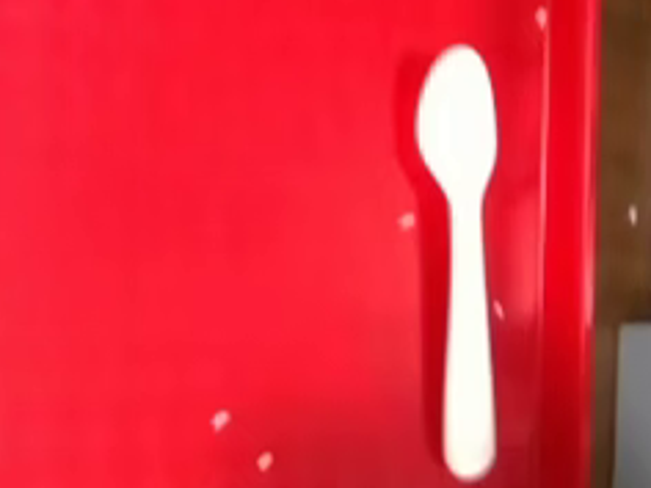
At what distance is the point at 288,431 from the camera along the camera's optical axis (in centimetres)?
31.2

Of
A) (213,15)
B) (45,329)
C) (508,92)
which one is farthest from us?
(508,92)

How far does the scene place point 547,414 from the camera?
35.1 centimetres

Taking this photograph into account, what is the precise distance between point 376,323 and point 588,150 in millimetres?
110

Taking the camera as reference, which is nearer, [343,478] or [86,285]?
[86,285]

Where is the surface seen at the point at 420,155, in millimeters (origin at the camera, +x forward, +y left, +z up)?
(334, -36, 33)

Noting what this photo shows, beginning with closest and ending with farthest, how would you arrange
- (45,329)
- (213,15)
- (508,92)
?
(45,329) < (213,15) < (508,92)

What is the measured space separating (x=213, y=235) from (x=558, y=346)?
0.473ft

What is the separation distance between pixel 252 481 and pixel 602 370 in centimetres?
15.7

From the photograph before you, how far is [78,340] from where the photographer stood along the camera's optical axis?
0.940 feet

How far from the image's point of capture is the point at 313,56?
1.046 ft

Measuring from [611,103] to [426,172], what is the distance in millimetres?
96

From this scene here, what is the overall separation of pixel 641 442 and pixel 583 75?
151mm

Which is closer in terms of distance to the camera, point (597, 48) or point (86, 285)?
point (86, 285)

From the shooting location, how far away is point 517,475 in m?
0.348

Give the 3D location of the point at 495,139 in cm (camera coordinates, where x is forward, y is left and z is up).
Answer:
(33.5, -6.4, 3.9)

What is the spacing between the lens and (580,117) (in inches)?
13.76

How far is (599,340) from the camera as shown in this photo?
0.368 metres

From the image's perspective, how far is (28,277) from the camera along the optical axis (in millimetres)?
281

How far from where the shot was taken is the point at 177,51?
300 mm

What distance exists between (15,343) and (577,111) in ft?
0.733

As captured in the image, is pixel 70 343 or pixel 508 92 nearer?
pixel 70 343

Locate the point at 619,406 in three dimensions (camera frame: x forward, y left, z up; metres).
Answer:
(0.371, -0.124, -0.069)
